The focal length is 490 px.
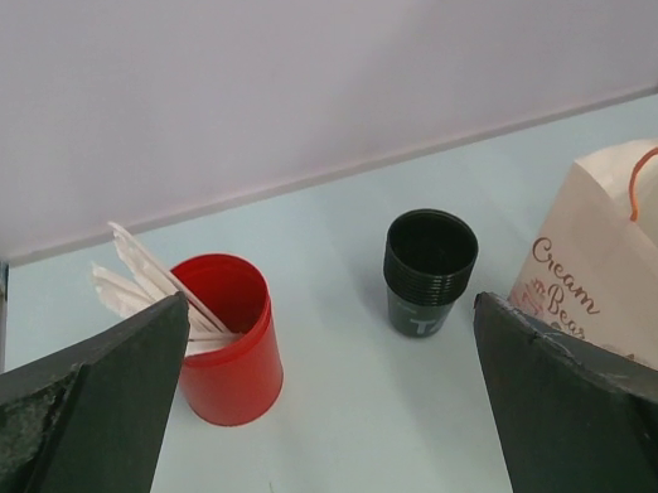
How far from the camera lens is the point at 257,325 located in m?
0.408

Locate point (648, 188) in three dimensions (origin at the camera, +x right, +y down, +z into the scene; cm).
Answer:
(26.5, -4.8, 40.2)

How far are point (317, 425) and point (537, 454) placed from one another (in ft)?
1.406

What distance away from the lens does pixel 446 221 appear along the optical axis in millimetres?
507

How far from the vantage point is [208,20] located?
1.777 ft

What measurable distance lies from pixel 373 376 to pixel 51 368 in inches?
18.65

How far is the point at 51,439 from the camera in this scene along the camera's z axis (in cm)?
7.9

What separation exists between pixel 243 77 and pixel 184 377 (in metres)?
0.366

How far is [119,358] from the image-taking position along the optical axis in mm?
103

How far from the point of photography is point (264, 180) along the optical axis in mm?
729

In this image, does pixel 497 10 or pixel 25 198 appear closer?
pixel 25 198

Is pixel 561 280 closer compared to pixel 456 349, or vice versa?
pixel 561 280

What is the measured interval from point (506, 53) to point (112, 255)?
0.632 metres

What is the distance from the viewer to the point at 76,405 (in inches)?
3.39

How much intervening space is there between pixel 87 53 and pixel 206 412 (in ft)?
1.288

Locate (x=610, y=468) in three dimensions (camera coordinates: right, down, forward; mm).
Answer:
(45, 35, 76)

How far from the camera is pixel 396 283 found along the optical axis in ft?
1.605

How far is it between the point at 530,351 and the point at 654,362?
27.5cm

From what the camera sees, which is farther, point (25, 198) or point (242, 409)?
point (25, 198)

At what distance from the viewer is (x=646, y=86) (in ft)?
2.984

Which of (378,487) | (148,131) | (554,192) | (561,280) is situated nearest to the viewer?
(561,280)

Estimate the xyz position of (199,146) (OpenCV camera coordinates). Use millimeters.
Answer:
(-169, -131, 648)

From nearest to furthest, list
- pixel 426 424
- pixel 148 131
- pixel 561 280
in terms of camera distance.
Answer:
1. pixel 561 280
2. pixel 426 424
3. pixel 148 131
